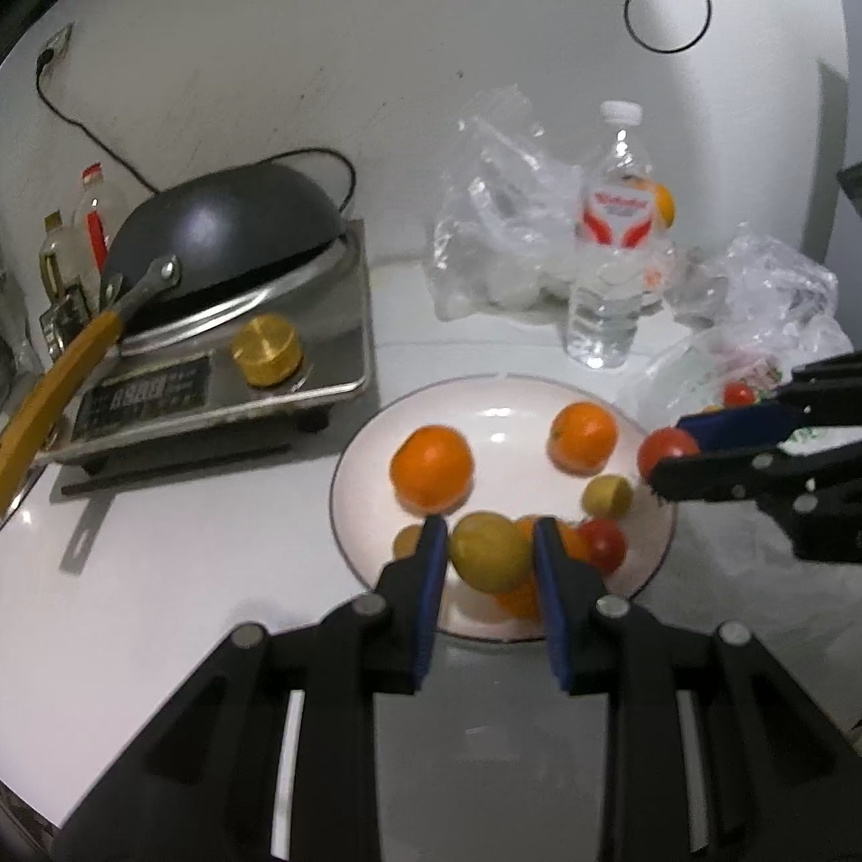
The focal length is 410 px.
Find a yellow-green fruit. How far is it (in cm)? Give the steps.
Position in the image: (488, 546)
Opposite edges: (490, 512), (490, 593)
Size in the image = 593 - 512 = 81 px
Real size: about 2.4 cm
Distance from the camera = focal length * real size / size in the image = 410 * 2.4 / 81 = 12.1 cm
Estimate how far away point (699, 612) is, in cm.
16.8
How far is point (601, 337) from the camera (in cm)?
32.7
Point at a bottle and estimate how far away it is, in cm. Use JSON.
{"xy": [616, 225], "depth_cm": 26.4}
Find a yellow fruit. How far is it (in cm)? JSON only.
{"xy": [403, 540], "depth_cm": 17.5}
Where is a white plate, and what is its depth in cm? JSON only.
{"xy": [506, 414], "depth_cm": 26.4}
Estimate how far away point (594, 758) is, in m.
0.122
